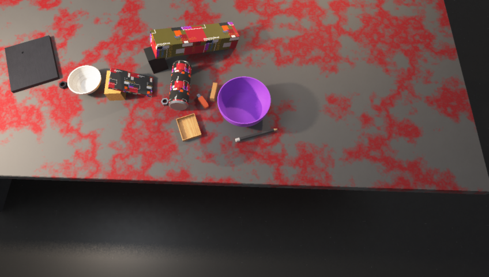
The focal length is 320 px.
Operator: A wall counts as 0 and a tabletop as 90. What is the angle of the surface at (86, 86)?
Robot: About 90°
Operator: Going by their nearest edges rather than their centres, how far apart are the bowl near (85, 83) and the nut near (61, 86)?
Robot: About 24 millimeters
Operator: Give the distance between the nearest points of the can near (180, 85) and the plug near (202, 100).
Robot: About 21 millimeters
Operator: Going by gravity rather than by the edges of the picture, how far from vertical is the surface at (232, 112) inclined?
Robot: About 90°
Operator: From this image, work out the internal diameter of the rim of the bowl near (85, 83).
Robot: About 85 millimeters
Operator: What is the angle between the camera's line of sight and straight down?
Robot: About 22°
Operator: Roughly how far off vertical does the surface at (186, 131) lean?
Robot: About 90°
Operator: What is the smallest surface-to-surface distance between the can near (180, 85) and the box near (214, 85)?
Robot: About 57 millimeters
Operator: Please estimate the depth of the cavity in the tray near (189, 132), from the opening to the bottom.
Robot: About 8 millimeters
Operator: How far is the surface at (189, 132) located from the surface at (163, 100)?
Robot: About 122 millimeters
